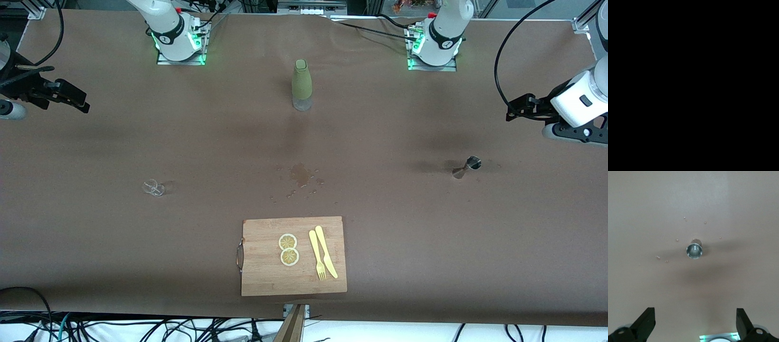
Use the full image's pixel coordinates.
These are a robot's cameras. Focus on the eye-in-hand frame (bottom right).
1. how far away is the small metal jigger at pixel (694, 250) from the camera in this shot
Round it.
0.44 meters.
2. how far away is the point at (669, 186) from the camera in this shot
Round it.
0.48 meters.
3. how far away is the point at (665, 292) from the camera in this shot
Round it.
0.59 meters.
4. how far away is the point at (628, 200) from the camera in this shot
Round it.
0.50 meters.
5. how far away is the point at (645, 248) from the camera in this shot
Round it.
0.55 meters.
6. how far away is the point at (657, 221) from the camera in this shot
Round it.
0.51 meters.
